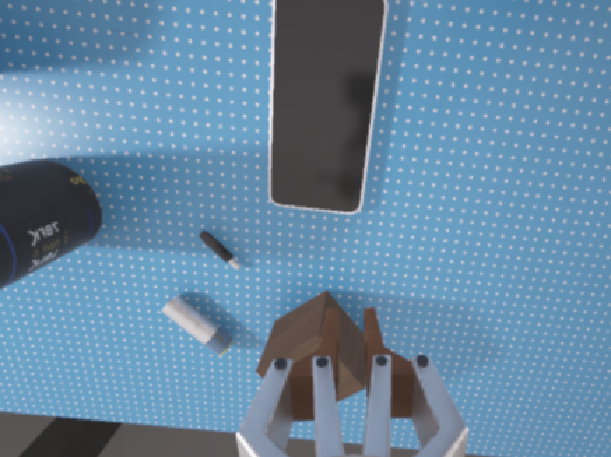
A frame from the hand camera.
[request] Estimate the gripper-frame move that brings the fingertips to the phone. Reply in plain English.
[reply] 0.018 m to the left, 0.108 m up and 0.108 m forward to reach the phone.
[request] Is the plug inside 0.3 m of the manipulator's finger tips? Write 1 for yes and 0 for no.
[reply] 1
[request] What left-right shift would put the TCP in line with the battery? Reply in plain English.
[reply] 0.133 m to the left, approximately.
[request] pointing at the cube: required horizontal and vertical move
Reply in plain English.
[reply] Correction is 0.034 m to the left and 0.063 m down.
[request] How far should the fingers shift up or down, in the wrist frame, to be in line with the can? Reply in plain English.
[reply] Around 0.032 m up, I think.
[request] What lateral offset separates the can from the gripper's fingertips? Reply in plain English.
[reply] For the can: 0.201 m to the left.
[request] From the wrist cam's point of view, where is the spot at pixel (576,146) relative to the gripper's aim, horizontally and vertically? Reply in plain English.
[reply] Roughly 0.167 m to the right and 0.071 m up.
